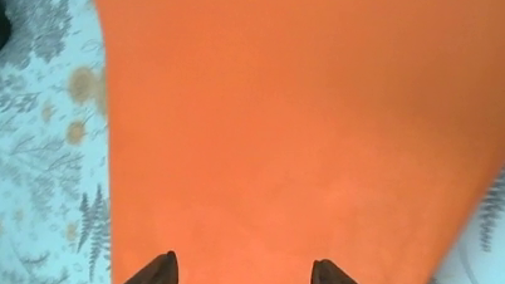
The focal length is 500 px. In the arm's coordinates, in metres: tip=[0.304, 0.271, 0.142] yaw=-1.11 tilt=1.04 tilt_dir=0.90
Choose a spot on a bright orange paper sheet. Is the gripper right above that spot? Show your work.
Bright orange paper sheet: pixel (328, 72)
Where the gripper would land: (371, 251)
Offset right in the image ≈ -0.018 m
Offset up in the image ≈ 0.085 m
Image right, in the arm's axes = (cos(yaw), sin(yaw)) = (cos(-1.11), sin(-1.11)) = (0.445, -0.896)
Image up, in the arm's axes = (-sin(yaw), cos(yaw)) = (0.896, 0.445)
Move = offset right × image right + offset up × image up = -0.018 × (0.445, -0.896) + 0.085 × (0.896, 0.445) = (0.068, 0.054) m
Goal = tip + move = (0.304, 0.271) + (0.068, 0.054) = (0.372, 0.325) m
Length of the move = √(0.068² + 0.054²) = 0.087 m
Lined up (within 0.02 m)? 0.087 ≥ 0.02, so no
